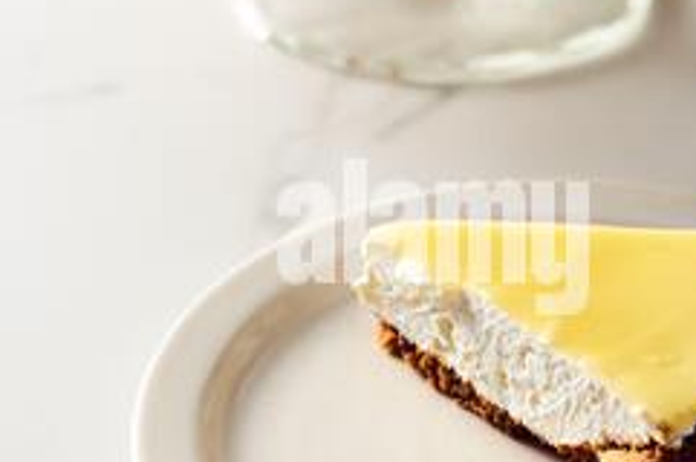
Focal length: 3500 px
Measured from the camera, the farther of the cake stand pedestal at <446, 21> and the slice of cheesecake at <599, 345> is the cake stand pedestal.
The vector from the cake stand pedestal at <446, 21> to the slice of cheesecake at <599, 345> has a length of 294 mm.
